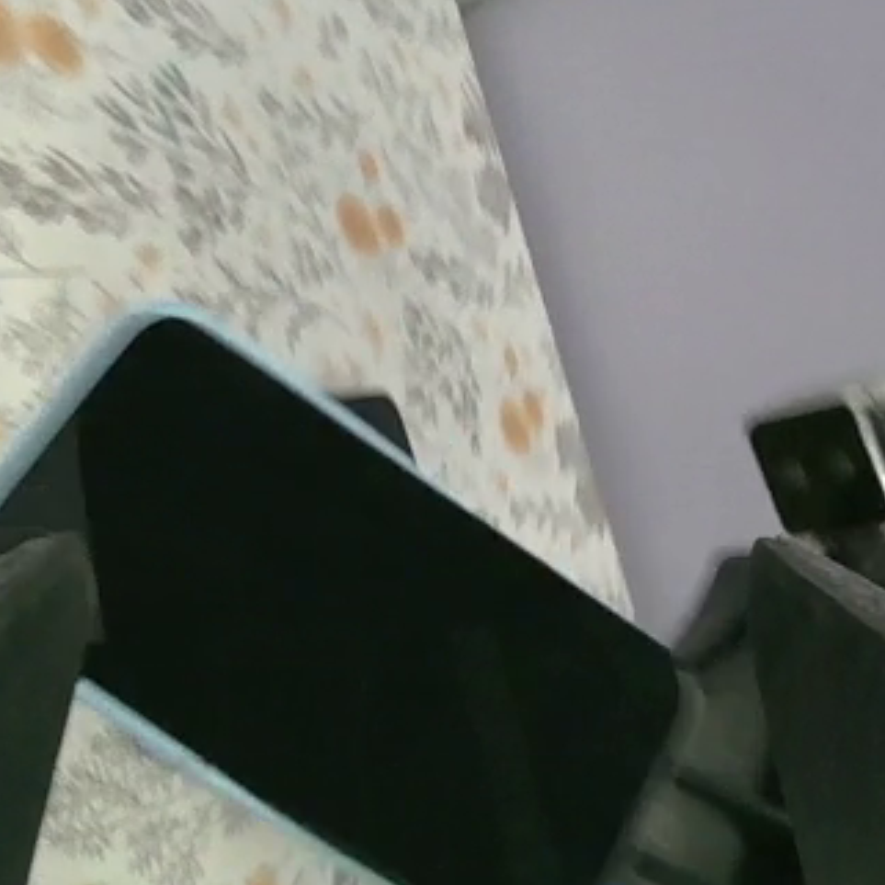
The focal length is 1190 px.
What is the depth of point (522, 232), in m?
0.951
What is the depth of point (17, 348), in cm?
44.7
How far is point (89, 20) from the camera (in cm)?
54.5
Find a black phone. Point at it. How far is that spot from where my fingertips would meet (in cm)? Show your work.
Where the fingertips would meet: pixel (415, 564), depth ≈ 14.9 cm
Black phone: pixel (351, 649), depth ≈ 22.9 cm
Ahead = object depth − fingertip depth = 22.9 − 14.9 = 8.0 cm
Right of the fingertips ≈ -1.4 cm
Down from the fingertips ≈ 2.6 cm
Straight-line distance = √(ahead² + right² + down²) = √(8.0² + (-1.4)² + 2.6²) = 8.5 cm
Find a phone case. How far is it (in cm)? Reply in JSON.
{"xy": [59, 417], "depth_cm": 22.4}
